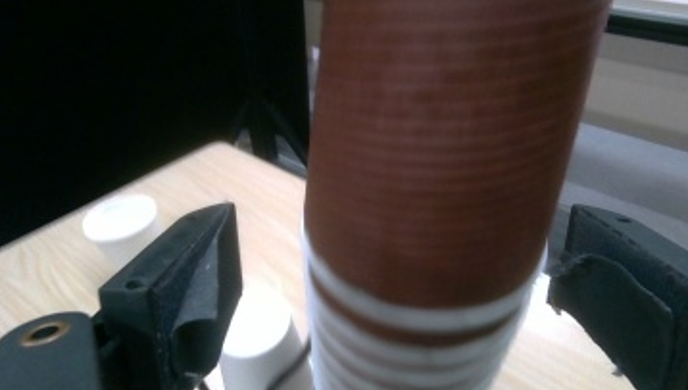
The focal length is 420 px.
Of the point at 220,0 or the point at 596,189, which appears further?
the point at 596,189

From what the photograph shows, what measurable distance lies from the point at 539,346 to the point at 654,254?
0.418 metres

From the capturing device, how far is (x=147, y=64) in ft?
3.802

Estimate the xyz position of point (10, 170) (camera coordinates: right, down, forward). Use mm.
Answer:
(-742, -56, 955)

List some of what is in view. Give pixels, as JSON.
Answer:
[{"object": "top brown cup", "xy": [454, 110]}]

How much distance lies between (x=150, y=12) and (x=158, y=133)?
33.0 cm

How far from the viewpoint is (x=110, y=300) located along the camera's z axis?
6.4 cm

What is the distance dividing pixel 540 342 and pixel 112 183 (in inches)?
44.90

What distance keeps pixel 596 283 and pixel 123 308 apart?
85 millimetres

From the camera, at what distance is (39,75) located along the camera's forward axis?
0.951 metres

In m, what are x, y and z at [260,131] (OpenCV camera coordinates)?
(-0.338, -0.259, 1.720)

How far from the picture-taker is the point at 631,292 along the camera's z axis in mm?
72

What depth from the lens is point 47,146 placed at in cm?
100.5

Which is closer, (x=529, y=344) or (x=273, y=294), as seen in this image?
(x=529, y=344)

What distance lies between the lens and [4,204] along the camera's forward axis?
0.966 m

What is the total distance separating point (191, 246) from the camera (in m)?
0.076

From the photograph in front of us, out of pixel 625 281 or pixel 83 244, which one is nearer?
pixel 625 281

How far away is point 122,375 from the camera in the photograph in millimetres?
66
